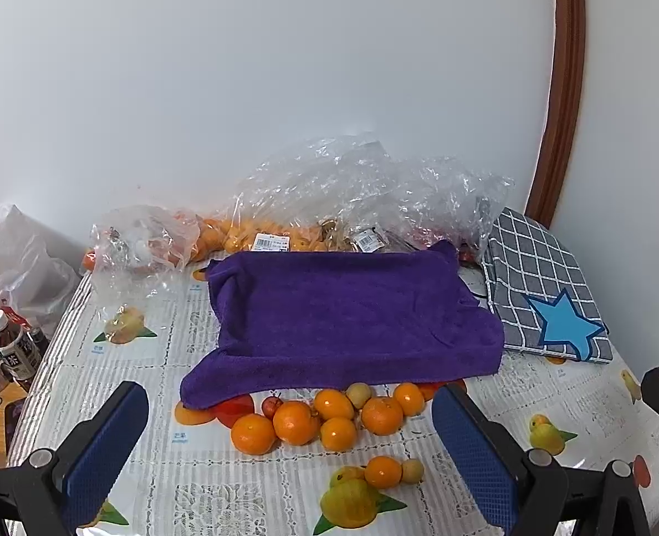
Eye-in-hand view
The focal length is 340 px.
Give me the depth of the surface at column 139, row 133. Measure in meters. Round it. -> 0.50 meters
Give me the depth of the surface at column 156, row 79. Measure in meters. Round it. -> 0.46 meters
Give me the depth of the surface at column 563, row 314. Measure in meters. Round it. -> 0.47 meters
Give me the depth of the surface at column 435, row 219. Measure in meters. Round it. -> 0.56 meters
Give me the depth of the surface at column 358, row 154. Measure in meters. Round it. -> 0.60 meters
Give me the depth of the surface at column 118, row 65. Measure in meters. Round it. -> 0.42 meters
